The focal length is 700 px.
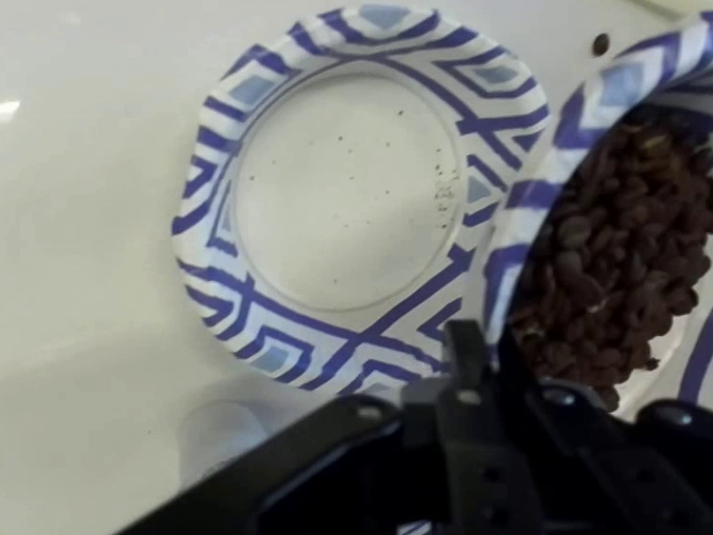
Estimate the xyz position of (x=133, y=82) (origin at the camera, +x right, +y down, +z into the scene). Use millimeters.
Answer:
(-77, -64, 243)

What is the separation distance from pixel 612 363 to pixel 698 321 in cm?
3.9

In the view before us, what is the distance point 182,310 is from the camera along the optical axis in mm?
279

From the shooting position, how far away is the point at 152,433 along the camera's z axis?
295 mm

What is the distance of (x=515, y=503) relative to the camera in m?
0.090

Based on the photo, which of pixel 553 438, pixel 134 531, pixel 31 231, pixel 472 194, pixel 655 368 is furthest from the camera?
pixel 472 194

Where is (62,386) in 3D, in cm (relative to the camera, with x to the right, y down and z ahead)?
(-11.7, 4.7, 27.3)

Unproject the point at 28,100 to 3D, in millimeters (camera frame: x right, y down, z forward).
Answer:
(-110, -56, 234)

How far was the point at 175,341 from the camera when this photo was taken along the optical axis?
0.283 m

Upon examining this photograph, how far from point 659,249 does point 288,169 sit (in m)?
0.140

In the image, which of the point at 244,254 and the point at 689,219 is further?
the point at 244,254

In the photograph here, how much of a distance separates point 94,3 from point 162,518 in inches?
7.59

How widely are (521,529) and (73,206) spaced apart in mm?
213

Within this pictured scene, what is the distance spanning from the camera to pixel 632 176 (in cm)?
17.9

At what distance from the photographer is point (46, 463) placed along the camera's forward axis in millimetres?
283

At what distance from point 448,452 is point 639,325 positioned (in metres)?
0.114

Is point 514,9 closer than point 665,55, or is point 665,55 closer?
point 665,55

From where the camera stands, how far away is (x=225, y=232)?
25.6cm

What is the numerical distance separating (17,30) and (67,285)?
3.51 inches

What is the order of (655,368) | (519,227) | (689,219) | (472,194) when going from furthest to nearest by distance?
(472,194) > (655,368) > (689,219) > (519,227)

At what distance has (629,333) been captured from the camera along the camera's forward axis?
0.196 meters

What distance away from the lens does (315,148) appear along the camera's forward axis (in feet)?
0.896
